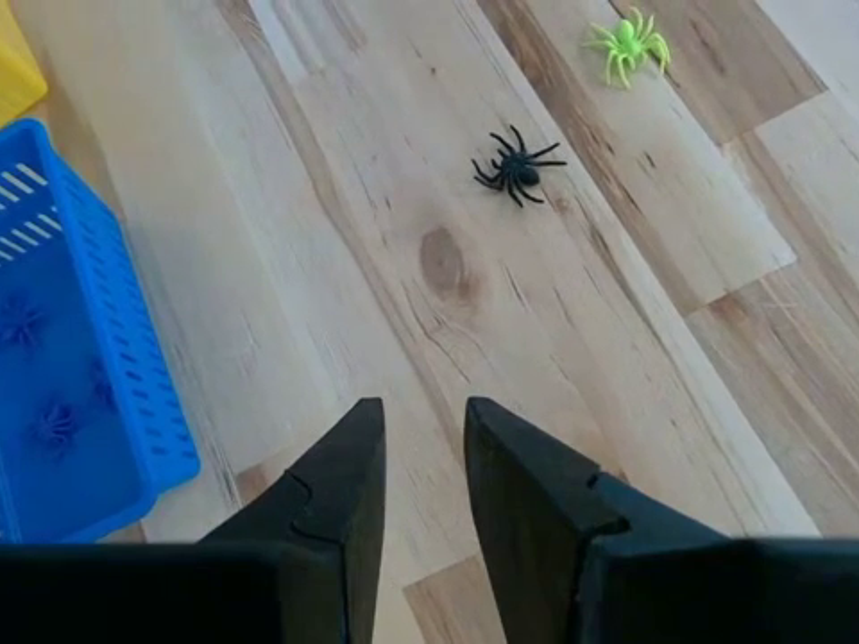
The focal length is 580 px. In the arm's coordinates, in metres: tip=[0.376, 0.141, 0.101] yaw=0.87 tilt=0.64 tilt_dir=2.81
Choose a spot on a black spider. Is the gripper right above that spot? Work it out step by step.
Black spider: pixel (518, 163)
Going straight down, the gripper lands at: (483, 440)
Gap right in the image ≈ 0.018 m
Gap up in the image ≈ 0.106 m
Image right, in the arm's axes = (cos(yaw), sin(yaw)) = (cos(0.87), sin(0.87)) = (0.645, 0.764)
Image up, in the arm's axes = (-sin(yaw), cos(yaw)) = (-0.764, 0.645)
Move = gap right · image right + gap up · image up = 0.018 · (0.645, 0.764) + 0.106 · (-0.764, 0.645) = (-0.069, 0.082) m
New position = tip + move = (0.376, 0.141) + (-0.069, 0.082) = (0.307, 0.223) m
Length of the move = √((-0.069)² + 0.082²) = 0.107 m
Lined up (within 0.02 m)? 0.107 ≥ 0.02, so no
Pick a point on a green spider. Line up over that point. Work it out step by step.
Green spider: pixel (634, 42)
Going straight down, the gripper lands at: (483, 440)
Gap right in the image ≈ 0.065 m
Gap up in the image ≈ 0.152 m
Image right, in the arm's axes = (cos(yaw), sin(yaw)) = (cos(0.87), sin(0.87)) = (0.645, 0.764)
Image up, in the arm's axes = (-sin(yaw), cos(yaw)) = (-0.764, 0.645)
Move = gap right · image right + gap up · image up = 0.065 · (0.645, 0.764) + 0.152 · (-0.764, 0.645) = (-0.074, 0.148) m
New position = tip + move = (0.376, 0.141) + (-0.074, 0.148) = (0.302, 0.289) m
Length of the move = √((-0.074)² + 0.148²) = 0.165 m
Lined up to begin with (within 0.02 m)? 0.165 ≥ 0.02, so no
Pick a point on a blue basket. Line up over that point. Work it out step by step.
Blue basket: pixel (9, 437)
Going straight down, the gripper lands at: (483, 440)
Gap right in the image ≈ -0.203 m
Gap up in the image ≈ 0.002 m
Image right, in the arm's axes = (cos(yaw), sin(yaw)) = (cos(0.87), sin(0.87)) = (0.645, 0.764)
Image up, in the arm's axes = (-sin(yaw), cos(yaw)) = (-0.764, 0.645)
Move = gap right · image right + gap up · image up = -0.203 · (0.645, 0.764) + 0.002 · (-0.764, 0.645) = (-0.132, -0.154) m
New position = tip + move = (0.376, 0.141) + (-0.132, -0.154) = (0.244, -0.013) m
Length of the move = √((-0.132)² + (-0.154)²) = 0.203 m
Lined up to begin with (within 0.02 m)? 0.203 ≥ 0.02, so no
